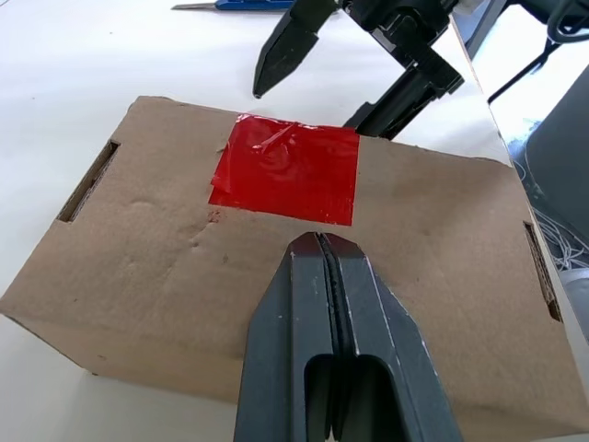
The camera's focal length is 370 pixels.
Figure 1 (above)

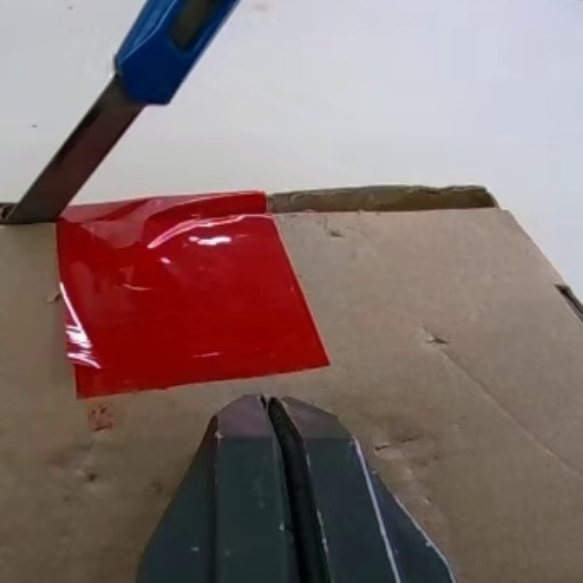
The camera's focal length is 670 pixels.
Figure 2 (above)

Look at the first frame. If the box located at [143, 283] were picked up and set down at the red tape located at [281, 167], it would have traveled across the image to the right.
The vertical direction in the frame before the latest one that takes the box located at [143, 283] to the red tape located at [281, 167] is up.
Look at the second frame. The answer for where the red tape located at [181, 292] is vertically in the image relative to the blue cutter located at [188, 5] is down.
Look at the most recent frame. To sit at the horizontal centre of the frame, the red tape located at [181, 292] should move right.
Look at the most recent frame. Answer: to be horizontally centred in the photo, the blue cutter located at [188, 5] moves right.
